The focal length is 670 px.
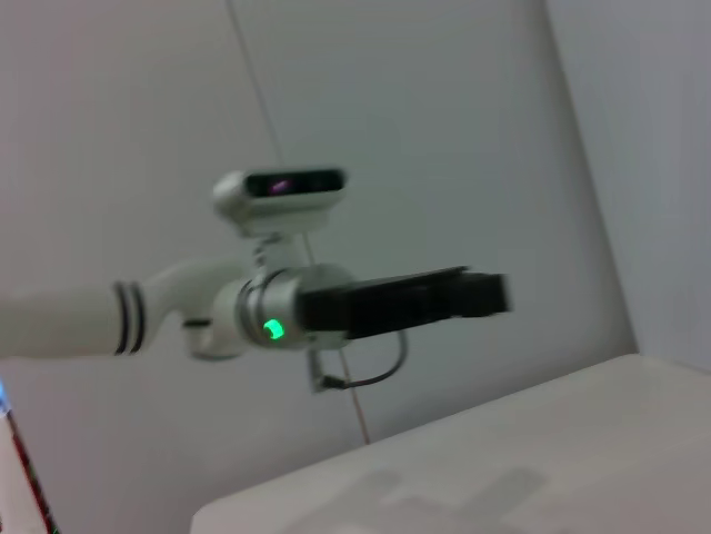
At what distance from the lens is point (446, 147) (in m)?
0.867

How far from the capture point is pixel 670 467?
0.608 metres

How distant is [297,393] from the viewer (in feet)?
2.815

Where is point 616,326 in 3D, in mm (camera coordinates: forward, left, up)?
(945, -353, -80)

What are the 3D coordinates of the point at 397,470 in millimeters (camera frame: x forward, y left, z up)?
(754, -38, -224)

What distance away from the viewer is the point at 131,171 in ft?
2.613

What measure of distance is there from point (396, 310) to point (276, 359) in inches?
16.90

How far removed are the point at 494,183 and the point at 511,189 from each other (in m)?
0.025

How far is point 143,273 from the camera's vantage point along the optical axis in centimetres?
80.8

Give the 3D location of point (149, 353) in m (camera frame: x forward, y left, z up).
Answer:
(0.817, 0.258, -0.102)

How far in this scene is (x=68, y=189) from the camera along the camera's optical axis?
0.786m

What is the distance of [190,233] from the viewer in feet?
2.671

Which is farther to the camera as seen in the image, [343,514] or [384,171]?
[384,171]

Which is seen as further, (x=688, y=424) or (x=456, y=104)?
(x=456, y=104)

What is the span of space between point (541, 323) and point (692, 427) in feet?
0.894

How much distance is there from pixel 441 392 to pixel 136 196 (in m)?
0.460

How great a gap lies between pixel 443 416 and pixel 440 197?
29.0 centimetres

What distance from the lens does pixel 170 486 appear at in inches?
32.97

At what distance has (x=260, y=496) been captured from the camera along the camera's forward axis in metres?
0.784

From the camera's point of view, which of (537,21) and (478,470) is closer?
(478,470)

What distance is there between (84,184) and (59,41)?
16.3 cm
